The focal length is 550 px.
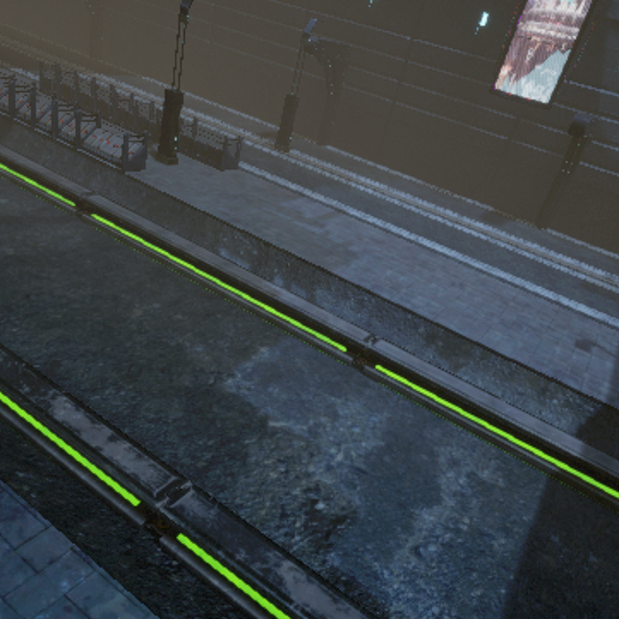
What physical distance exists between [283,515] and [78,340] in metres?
5.92

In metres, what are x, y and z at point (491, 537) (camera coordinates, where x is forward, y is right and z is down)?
(9.44, 3.17, 4.00)

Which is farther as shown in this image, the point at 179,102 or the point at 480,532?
the point at 179,102

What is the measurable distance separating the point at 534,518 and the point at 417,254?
9881 millimetres

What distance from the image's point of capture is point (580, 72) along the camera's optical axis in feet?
77.4

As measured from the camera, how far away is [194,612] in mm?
6760

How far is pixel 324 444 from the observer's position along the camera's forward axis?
10.5 metres

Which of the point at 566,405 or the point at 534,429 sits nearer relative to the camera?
the point at 534,429

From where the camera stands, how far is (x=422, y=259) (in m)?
17.9

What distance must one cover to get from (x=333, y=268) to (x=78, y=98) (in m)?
15.9

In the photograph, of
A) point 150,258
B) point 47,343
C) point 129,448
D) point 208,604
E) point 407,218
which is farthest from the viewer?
point 407,218

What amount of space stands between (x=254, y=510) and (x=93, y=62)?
35128 mm

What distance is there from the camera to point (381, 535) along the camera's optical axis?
8.89m

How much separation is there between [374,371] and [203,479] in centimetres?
529

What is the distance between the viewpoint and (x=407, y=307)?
1434 centimetres

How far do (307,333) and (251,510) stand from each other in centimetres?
573

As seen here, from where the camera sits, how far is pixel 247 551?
717cm

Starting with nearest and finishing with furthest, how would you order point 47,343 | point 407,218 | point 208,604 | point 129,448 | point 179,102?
point 208,604 < point 129,448 < point 47,343 < point 179,102 < point 407,218

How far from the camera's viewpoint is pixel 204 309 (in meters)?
14.0

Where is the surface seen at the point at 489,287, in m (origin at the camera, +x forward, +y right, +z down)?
(17.14, 5.57, -0.64)

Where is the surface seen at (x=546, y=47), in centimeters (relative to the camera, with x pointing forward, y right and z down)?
(2398, 1000, -1103)

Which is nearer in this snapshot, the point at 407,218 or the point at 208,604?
the point at 208,604

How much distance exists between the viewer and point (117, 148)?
1883cm
